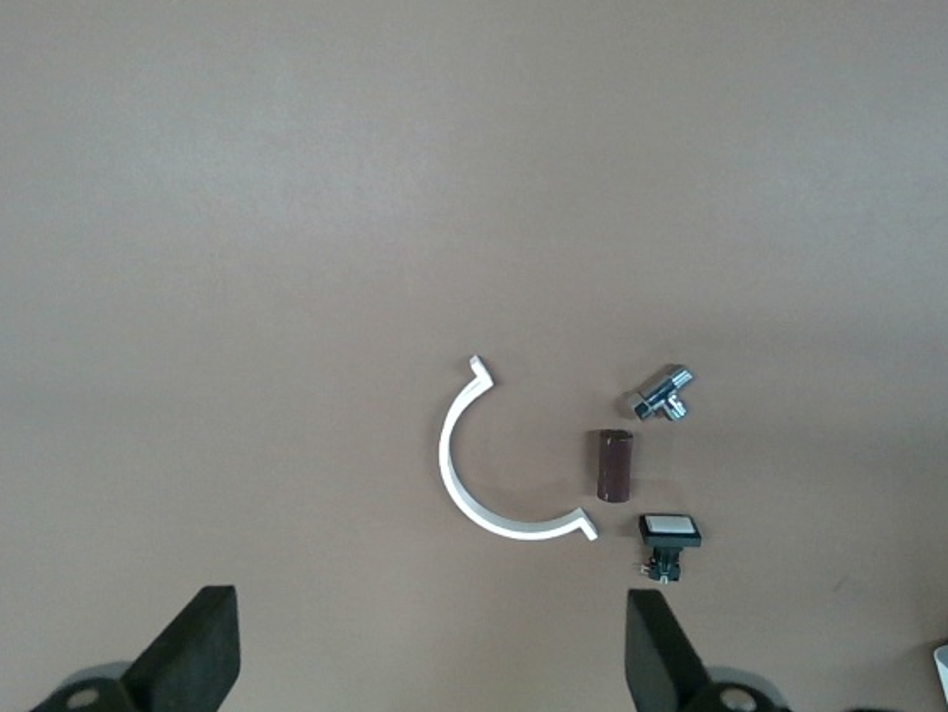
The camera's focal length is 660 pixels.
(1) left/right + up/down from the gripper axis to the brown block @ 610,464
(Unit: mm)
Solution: Shift 132 mm right and 53 mm down.
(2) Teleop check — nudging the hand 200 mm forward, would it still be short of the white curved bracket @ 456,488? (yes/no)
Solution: Yes.
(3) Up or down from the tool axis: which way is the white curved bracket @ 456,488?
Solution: Go down.
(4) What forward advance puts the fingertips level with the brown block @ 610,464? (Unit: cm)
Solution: Close to 42.3 cm.
